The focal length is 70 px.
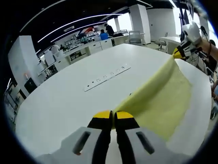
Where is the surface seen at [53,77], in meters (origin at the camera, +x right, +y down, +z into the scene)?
(-0.680, -0.038, 0.632)

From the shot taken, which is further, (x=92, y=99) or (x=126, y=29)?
(x=126, y=29)

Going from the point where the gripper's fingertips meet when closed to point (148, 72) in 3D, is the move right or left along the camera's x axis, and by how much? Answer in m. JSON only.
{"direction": "right", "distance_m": 0.198}

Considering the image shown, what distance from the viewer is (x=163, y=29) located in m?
2.621

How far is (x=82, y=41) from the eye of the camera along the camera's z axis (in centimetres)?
473.9

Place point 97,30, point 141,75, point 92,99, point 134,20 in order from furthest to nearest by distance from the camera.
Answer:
point 97,30
point 134,20
point 141,75
point 92,99

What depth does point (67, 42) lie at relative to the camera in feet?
15.556

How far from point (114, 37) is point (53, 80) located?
2454 mm

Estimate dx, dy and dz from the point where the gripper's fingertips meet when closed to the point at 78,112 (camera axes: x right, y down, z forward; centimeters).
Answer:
(-13.4, 7.9, 12.7)

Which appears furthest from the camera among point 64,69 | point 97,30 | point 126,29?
point 97,30

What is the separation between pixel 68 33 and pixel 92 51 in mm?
5078

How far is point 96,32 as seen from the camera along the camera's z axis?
4.462 m

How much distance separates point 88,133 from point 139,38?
294.4cm

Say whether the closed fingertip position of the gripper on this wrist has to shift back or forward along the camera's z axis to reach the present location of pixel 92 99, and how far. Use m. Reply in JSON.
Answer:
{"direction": "forward", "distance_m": 0.170}

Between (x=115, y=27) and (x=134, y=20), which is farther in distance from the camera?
(x=115, y=27)

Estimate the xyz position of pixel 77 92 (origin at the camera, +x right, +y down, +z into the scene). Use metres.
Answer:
(-0.183, 0.065, 0.345)

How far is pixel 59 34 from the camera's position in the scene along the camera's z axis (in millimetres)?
4004

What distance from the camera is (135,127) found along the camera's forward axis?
0.214 ft

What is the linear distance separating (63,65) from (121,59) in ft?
6.417

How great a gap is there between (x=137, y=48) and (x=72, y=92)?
2.439ft

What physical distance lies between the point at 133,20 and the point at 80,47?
3.587 metres

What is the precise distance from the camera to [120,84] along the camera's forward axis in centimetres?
33.1

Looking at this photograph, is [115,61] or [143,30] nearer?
[115,61]

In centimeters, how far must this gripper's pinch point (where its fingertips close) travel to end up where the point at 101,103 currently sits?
15.7

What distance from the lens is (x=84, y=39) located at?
4714 millimetres

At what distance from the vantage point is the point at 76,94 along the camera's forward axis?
33.9 centimetres

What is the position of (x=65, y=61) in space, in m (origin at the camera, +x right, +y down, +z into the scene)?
(-1.386, -0.549, 1.749)
